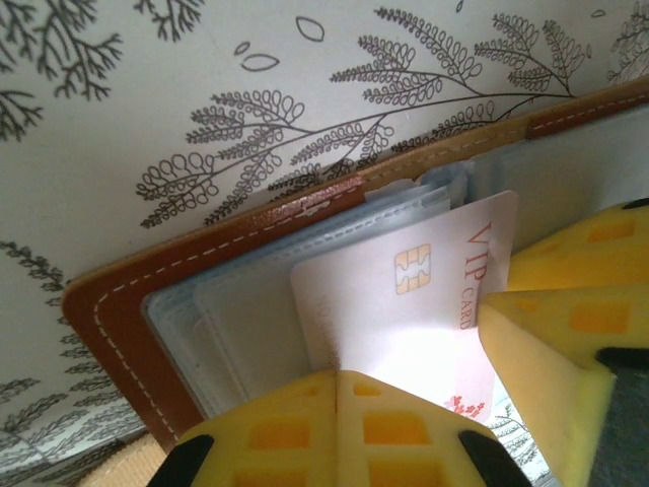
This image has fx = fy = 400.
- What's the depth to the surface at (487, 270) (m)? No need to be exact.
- 0.10 metres
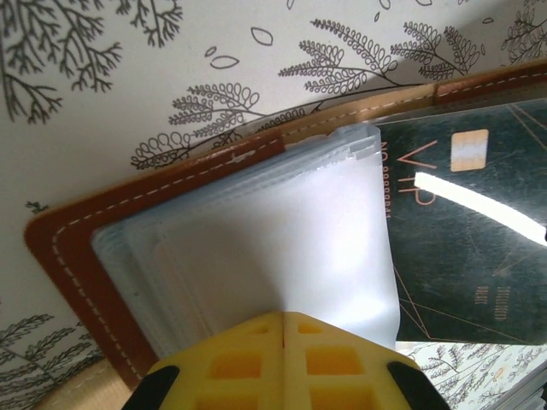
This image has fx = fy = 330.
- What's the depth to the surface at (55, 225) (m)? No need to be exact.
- 0.07 metres
